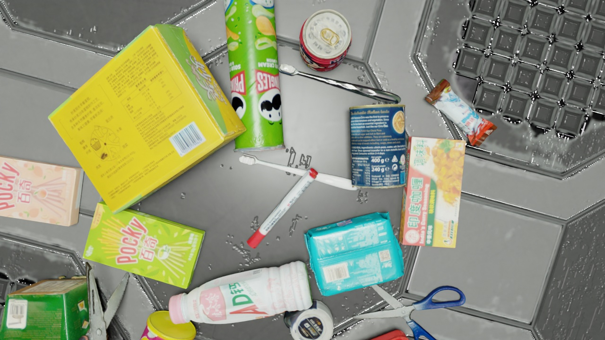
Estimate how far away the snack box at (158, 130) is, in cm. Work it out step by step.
Edges: (76, 159), (208, 69)
True size: about 20.6 cm
Apparent size = sqrt((208 - 76)^2 + (159 - 69)^2) = 160 px
Focal length: about 430 px
Depth = focal length * true size / apparent size = 430 * 20.6 / 160 = 55.4 cm
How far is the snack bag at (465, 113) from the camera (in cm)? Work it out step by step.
Edges: (434, 86), (486, 138)
True size: about 10.4 cm
Apparent size = sqrt((486 - 434)^2 + (138 - 86)^2) = 74 px
Depth = focal length * true size / apparent size = 430 * 10.4 / 74 = 60.4 cm
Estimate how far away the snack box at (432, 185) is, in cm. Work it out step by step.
Edges: (439, 138), (428, 246)
True size: about 15.6 cm
Apparent size = sqrt((439 - 428)^2 + (246 - 138)^2) = 109 px
Depth = focal length * true size / apparent size = 430 * 15.6 / 109 = 61.5 cm
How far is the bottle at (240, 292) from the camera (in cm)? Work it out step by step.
Edges: (168, 311), (309, 284)
True size: about 20.2 cm
Apparent size = sqrt((309 - 168)^2 + (311 - 284)^2) = 144 px
Depth = focal length * true size / apparent size = 430 * 20.2 / 144 = 60.3 cm
